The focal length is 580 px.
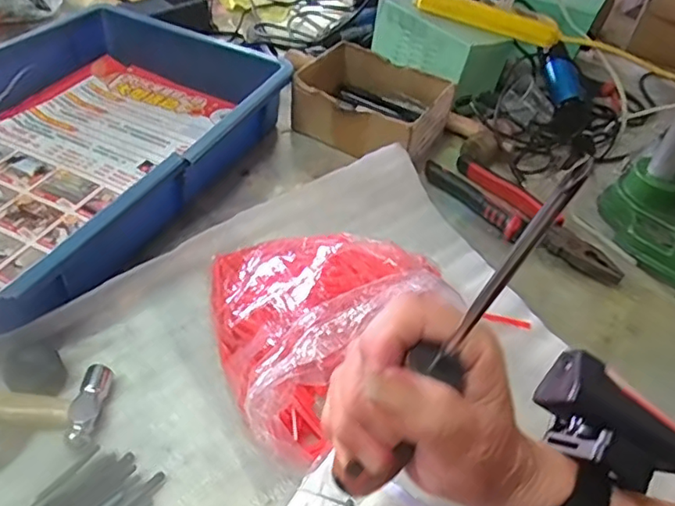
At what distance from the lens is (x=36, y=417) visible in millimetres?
404

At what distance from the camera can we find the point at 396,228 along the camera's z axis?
58.3 cm

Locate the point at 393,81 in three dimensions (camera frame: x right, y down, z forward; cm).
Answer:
(7.0, -21.5, 72.9)

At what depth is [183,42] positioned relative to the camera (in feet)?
2.32

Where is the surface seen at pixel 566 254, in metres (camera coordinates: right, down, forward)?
(0.226, 0.001, 0.574)

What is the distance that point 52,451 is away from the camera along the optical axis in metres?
0.40

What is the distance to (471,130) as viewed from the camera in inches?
27.94

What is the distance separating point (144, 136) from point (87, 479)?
405 mm

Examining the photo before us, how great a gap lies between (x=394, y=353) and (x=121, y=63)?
0.69 m

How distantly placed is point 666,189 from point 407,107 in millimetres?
305

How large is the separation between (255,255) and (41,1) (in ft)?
2.23

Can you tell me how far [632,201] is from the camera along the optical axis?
64.0 centimetres

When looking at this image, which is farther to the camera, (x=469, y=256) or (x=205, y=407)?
(x=469, y=256)

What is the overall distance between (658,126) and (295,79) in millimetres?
510

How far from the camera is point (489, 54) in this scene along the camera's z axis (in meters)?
0.75

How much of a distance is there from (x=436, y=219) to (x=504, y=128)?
7.33 inches

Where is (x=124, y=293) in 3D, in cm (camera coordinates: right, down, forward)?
(-18.0, 3.4, 49.1)

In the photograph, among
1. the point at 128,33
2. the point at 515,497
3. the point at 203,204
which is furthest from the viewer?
the point at 128,33

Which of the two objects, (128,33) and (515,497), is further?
(128,33)

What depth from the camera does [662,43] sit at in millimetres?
1009

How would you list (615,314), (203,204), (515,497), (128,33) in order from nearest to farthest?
(515,497) → (615,314) → (203,204) → (128,33)

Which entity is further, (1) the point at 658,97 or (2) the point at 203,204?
(1) the point at 658,97

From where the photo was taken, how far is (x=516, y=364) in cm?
49.3
